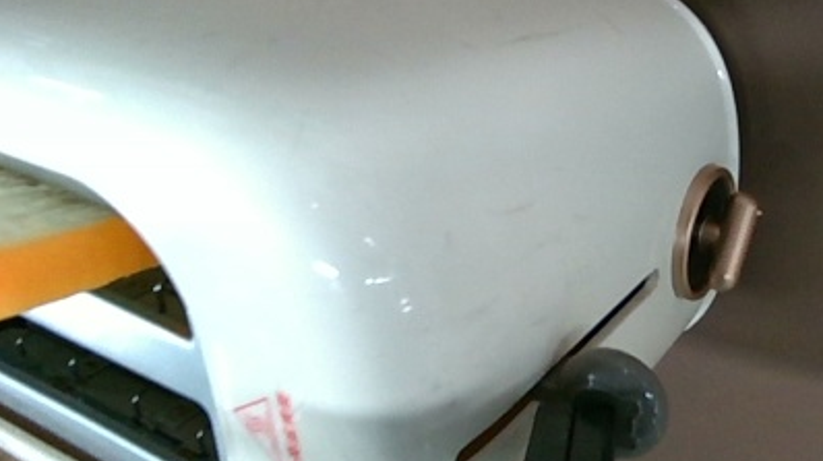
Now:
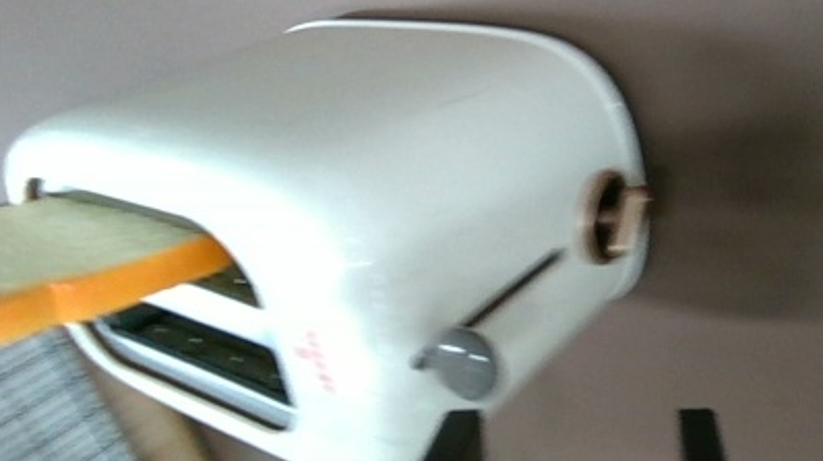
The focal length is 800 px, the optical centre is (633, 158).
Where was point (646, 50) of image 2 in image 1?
[771, 6]
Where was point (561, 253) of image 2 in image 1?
[649, 280]
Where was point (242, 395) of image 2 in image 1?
out of view
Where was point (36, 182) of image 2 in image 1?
out of view
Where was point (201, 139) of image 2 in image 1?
[115, 51]
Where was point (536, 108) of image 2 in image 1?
[635, 65]
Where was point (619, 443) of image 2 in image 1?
out of view
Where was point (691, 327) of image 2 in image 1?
[767, 383]
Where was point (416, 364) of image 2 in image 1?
out of view
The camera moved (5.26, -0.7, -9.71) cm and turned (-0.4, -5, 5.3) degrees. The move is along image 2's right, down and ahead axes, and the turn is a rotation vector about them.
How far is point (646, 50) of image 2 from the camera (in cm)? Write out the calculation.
Match in image 1: (771, 6)
Lens distortion: small
With the camera's turn undone = (771, 6) rotated by (0.4, 5, -5.3) degrees = (829, -18)
Parallax in x = 829 − 646 = 183 px
Pixels from centre = 829 − 633 = 196 px
Depth = (focal length × move right − pixels from centre × move ahead) ÷ parallax = (800 × 5.26 − 196 × (-9.71)) ÷ 183 = (4208 − (-1903.16)) ÷ 183 = 6111.16 ÷ 183 = 33.4 cm
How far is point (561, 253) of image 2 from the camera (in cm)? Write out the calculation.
Match in image 1: (649, 280)
Lens distortion: small
With the camera's turn undone = (649, 280) rotated by (0.4, 5, -5.3) degrees = (730, 270)
Parallax in x = 730 − 561 = 169 px
Pixels from centre = 730 − 633 = 97 px
Depth = (focal length × move right − pixels from centre × move ahead) ÷ parallax = (800 × 5.26 − 97 × (-9.71)) ÷ 169 = (4208 − (-941.87)) ÷ 169 = 5149.87 ÷ 169 = 30.5 cm
